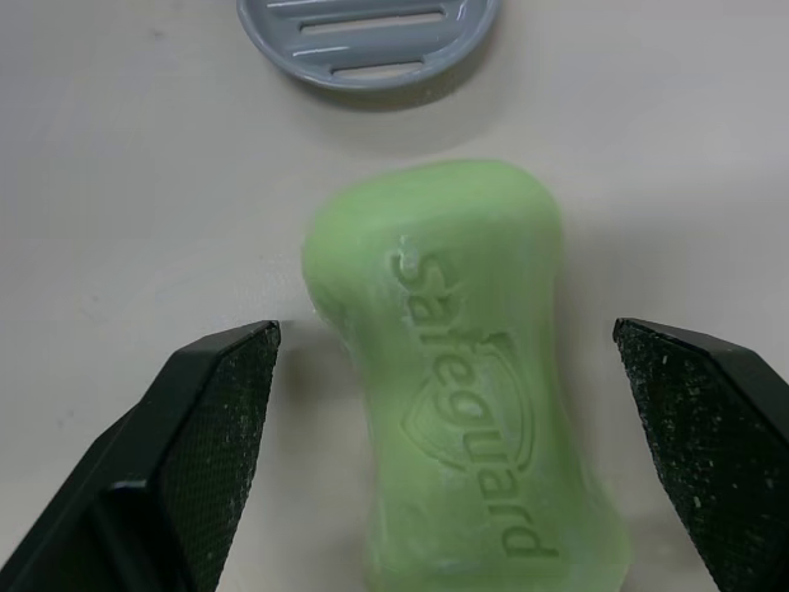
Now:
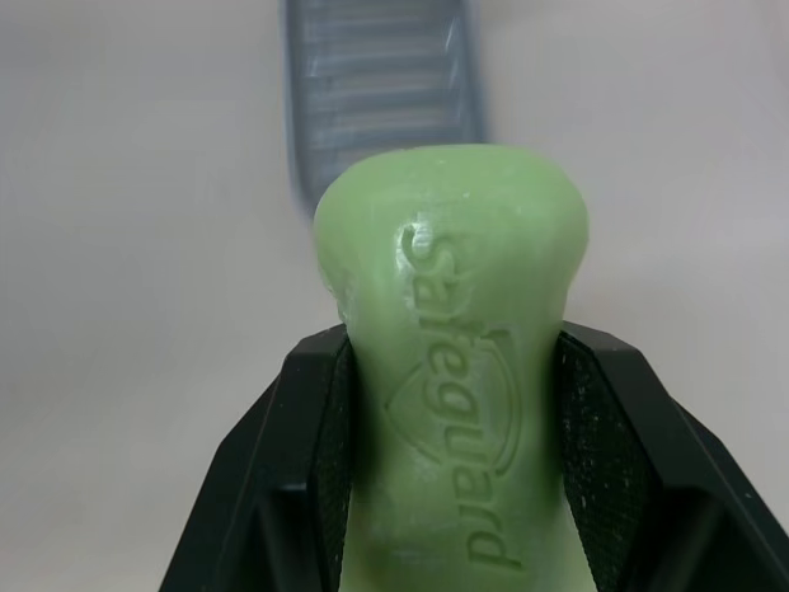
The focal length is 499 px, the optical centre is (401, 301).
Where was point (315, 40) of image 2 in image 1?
out of view
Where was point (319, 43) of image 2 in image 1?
out of view
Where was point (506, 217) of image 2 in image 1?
moved
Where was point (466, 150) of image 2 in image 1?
moved
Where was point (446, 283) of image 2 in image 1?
moved
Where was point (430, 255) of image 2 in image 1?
moved
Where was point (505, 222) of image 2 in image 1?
moved
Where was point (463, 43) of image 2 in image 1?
out of view
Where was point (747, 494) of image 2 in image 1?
on the gripper
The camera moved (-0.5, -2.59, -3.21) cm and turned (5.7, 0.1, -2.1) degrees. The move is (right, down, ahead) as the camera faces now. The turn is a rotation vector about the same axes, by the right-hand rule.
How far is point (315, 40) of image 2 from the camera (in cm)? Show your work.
Match in image 1: out of view, so can't triangulate
Estimated depth ≈ 15.0 cm
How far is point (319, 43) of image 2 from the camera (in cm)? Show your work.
Match in image 1: out of view, so can't triangulate
Estimated depth ≈ 15.0 cm
